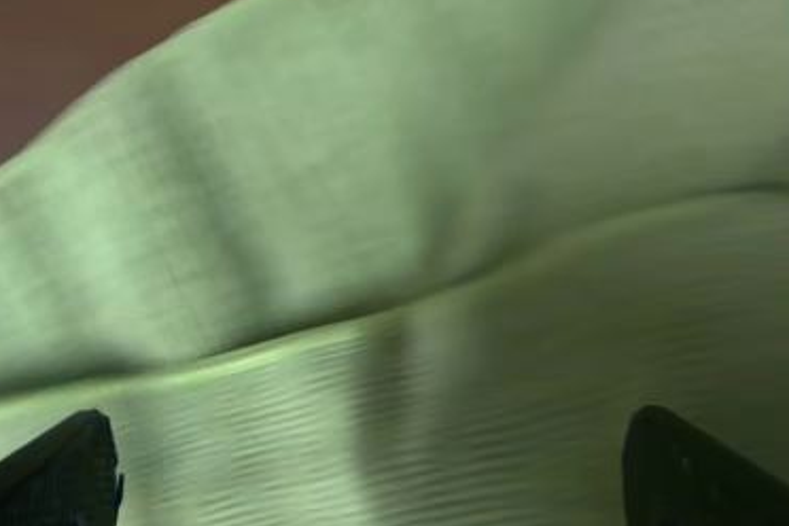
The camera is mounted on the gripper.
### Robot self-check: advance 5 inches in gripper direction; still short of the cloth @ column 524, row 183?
Nope

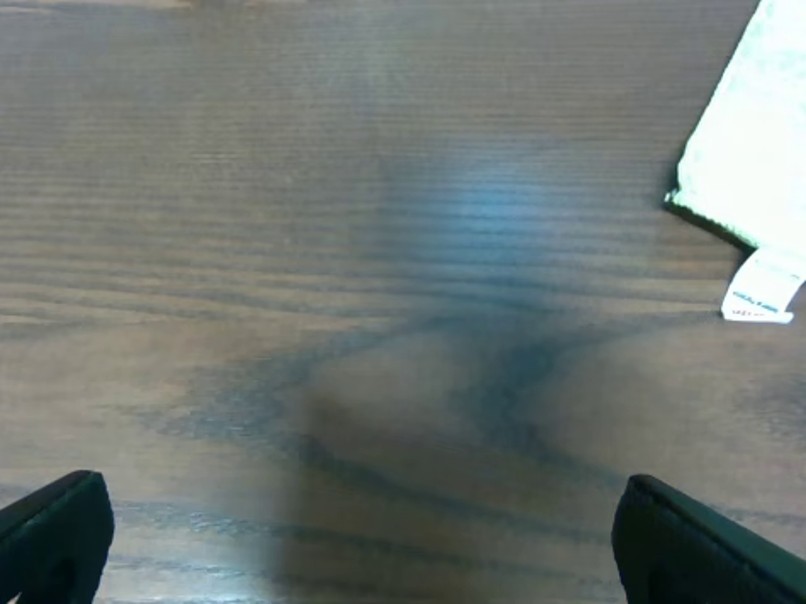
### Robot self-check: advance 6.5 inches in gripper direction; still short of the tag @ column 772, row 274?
Nope

